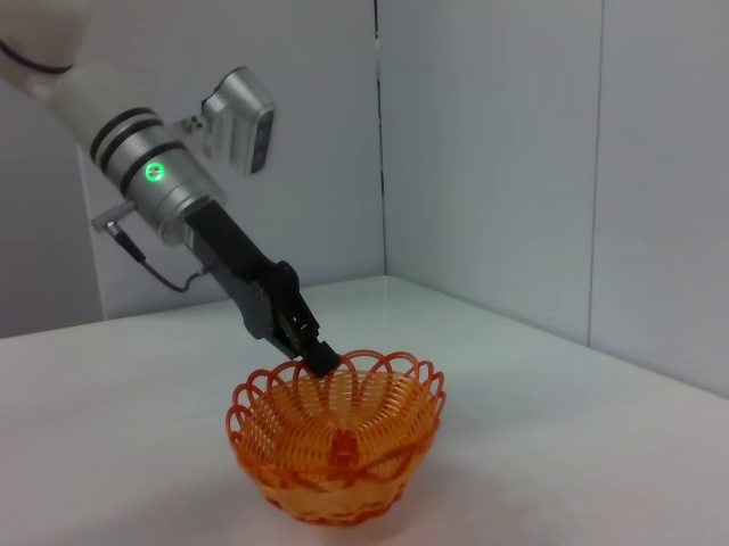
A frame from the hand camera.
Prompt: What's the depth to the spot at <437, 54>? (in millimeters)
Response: 847 millimeters.

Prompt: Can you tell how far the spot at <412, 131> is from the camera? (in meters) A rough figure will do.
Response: 0.92 meters.

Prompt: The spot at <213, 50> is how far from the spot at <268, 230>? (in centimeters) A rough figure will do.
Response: 24 centimeters.

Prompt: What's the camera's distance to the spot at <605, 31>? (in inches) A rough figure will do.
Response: 24 inches.

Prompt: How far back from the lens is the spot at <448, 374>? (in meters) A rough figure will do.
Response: 0.63 meters.

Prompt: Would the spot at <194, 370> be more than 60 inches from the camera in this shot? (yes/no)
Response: No.

